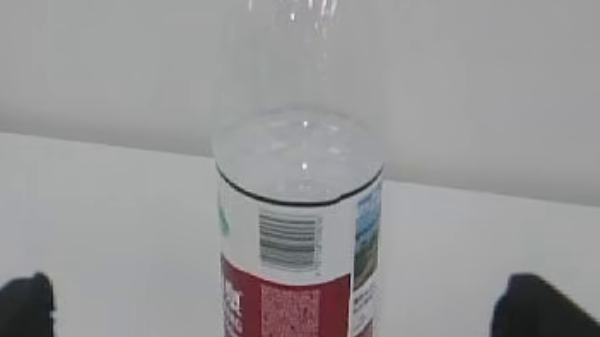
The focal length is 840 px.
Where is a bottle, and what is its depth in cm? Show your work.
Location: (296, 144)
Edge pixels: (214, 153), (381, 157)
Size in the image = √((381 − 214)² + (157 − 153)²) = 167 px
Real size ≈ 5.9 cm
Depth = focal length × real size / size in the image = 840 × 5.9 / 167 = 29.7 cm
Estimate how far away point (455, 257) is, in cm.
45.2
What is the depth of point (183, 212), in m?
0.489
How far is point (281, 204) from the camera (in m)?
0.287
